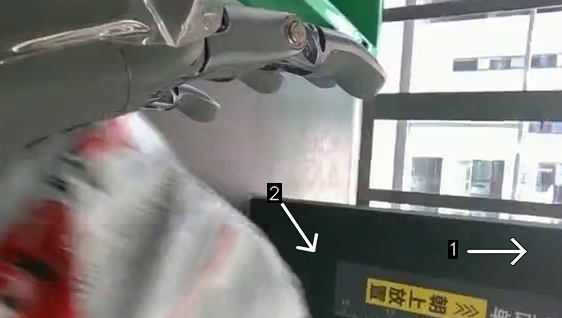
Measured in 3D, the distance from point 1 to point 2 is 16.5 centimetres.
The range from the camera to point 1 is 30.0 centimetres.
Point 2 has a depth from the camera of 38.1 centimetres.
